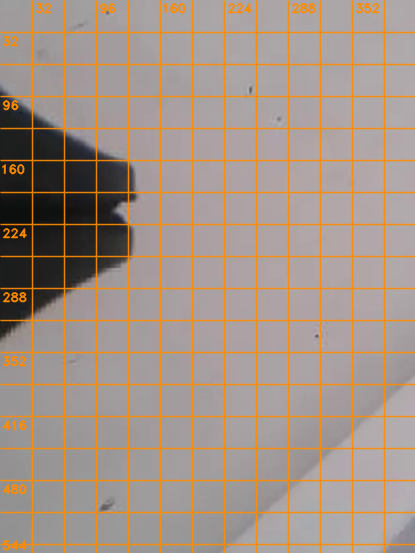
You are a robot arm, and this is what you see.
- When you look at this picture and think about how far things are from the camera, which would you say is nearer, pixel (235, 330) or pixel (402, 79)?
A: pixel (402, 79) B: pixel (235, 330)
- B
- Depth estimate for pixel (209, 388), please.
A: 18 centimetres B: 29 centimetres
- B
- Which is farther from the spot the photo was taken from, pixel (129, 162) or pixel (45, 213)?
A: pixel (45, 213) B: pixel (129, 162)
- B
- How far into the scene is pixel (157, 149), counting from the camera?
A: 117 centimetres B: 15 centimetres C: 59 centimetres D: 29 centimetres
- D
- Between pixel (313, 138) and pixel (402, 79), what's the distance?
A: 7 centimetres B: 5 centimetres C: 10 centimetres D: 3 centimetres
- A
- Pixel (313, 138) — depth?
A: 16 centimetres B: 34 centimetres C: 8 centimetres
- B
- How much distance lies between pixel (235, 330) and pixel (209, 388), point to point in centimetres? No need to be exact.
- 2 centimetres
